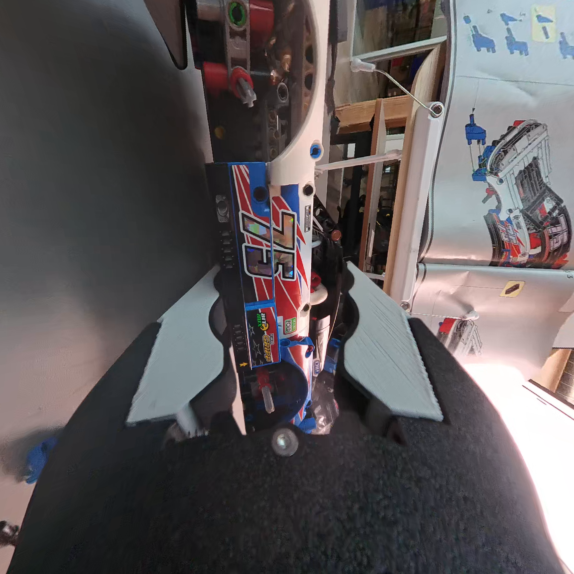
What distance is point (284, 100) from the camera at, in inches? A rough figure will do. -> About 4 in.
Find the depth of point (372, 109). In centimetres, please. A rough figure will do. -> The camera is 206 cm from point (372, 109).
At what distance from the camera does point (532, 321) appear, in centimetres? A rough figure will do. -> 28 cm from the camera.
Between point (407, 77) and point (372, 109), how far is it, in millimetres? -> It comes to 4314 mm.
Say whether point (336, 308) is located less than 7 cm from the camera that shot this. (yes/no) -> no
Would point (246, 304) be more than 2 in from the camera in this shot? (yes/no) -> yes
